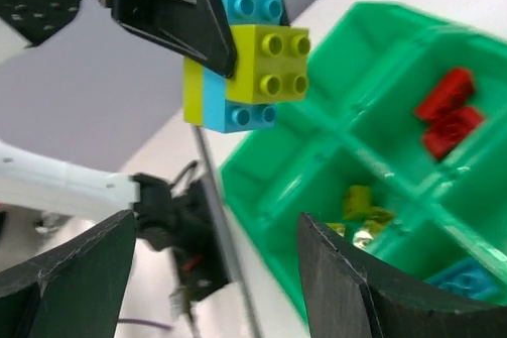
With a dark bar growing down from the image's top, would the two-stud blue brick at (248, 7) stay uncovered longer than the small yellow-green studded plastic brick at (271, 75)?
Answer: No.
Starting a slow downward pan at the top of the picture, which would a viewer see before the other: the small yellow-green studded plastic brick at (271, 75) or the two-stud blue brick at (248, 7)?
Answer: The two-stud blue brick.
